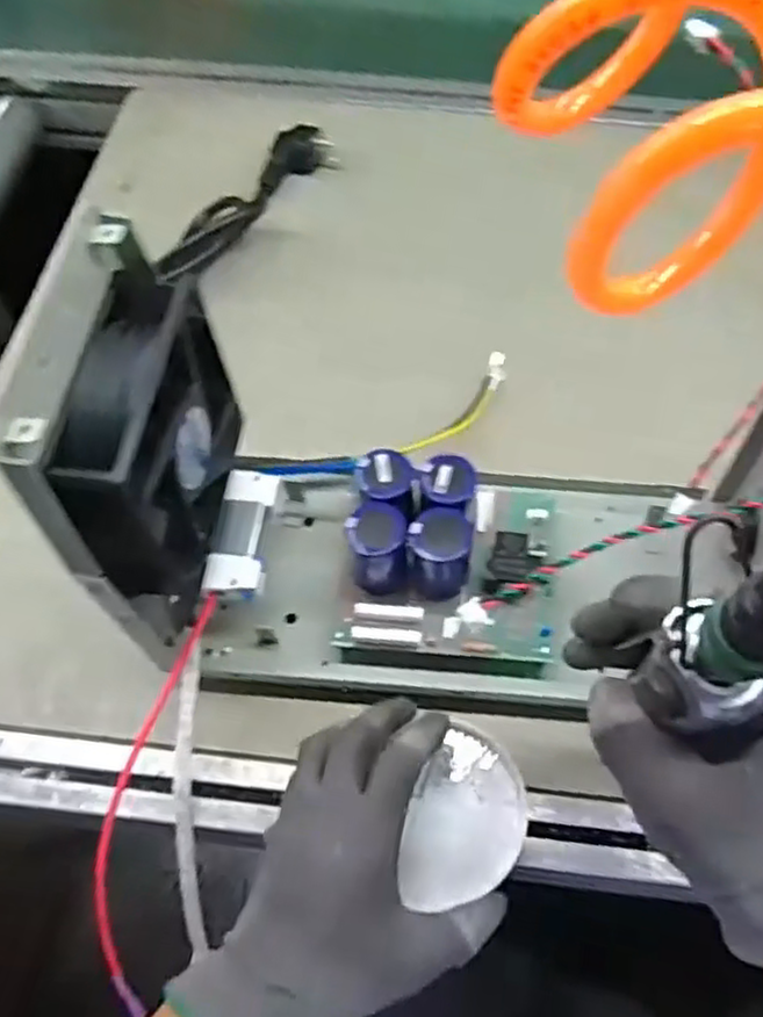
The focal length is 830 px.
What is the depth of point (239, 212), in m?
0.663
